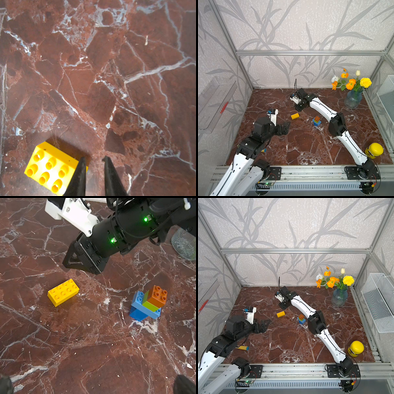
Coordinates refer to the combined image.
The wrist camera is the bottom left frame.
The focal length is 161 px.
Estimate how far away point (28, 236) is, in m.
0.42
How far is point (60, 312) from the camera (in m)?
0.35
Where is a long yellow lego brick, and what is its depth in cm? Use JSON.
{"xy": [63, 295], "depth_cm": 35.0}
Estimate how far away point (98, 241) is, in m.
0.27
